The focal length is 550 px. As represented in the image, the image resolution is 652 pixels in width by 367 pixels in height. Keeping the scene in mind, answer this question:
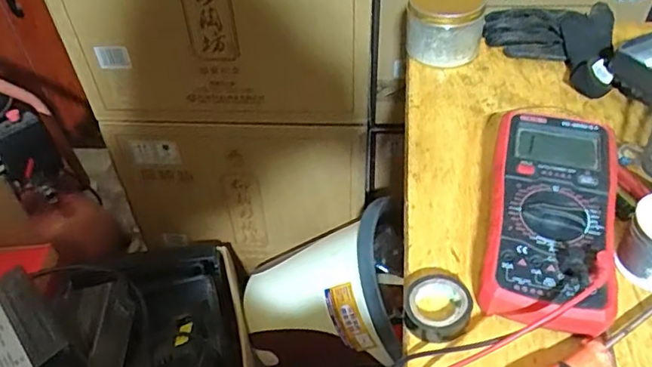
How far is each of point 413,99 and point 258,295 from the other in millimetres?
431

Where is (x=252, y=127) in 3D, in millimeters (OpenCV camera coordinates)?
(-102, -78, 760)

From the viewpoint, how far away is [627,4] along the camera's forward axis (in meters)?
0.724

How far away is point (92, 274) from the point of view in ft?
2.497

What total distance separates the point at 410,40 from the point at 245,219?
1.395ft

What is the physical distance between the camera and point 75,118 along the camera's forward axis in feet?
4.056

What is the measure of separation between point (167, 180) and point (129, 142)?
0.294ft

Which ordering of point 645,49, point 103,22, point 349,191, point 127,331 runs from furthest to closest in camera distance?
1. point 349,191
2. point 127,331
3. point 103,22
4. point 645,49

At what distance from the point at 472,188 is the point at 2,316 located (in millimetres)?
542

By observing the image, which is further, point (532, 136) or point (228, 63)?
point (228, 63)

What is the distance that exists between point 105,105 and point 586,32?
1.980 ft

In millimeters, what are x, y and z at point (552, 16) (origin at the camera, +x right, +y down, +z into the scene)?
(256, -189, 618)

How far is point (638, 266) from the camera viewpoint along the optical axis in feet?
1.331

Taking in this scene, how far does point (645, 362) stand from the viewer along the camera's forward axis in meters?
0.366

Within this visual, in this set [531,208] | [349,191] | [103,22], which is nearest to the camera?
[531,208]

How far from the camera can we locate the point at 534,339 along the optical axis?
379 millimetres

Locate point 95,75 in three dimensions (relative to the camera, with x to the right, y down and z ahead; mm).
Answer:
(-297, -140, 706)

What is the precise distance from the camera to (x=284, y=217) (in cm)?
89.1

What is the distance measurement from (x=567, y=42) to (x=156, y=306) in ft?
2.063

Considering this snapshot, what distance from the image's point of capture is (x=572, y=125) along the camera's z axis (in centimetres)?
45.0

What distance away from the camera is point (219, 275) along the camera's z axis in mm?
861

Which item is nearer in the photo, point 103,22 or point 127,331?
point 103,22

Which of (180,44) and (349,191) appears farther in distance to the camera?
(349,191)
